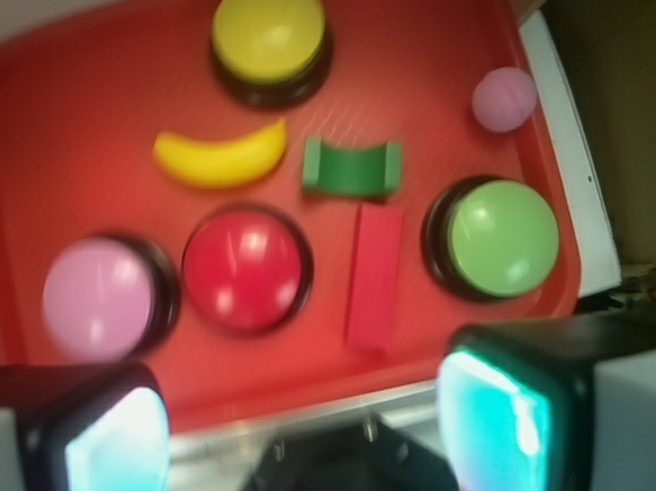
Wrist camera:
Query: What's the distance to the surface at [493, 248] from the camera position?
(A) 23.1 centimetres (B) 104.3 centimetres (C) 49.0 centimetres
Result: (A) 23.1 centimetres
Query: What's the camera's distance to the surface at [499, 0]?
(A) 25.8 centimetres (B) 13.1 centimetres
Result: (A) 25.8 centimetres
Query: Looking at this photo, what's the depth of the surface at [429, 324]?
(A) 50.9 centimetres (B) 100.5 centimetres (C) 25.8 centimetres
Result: (C) 25.8 centimetres
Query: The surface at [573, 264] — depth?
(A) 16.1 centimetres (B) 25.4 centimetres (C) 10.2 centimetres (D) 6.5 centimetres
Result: (B) 25.4 centimetres
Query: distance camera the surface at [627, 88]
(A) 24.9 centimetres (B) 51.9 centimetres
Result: (A) 24.9 centimetres
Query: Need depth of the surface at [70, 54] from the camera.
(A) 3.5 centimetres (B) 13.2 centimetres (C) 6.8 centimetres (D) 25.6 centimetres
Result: (D) 25.6 centimetres
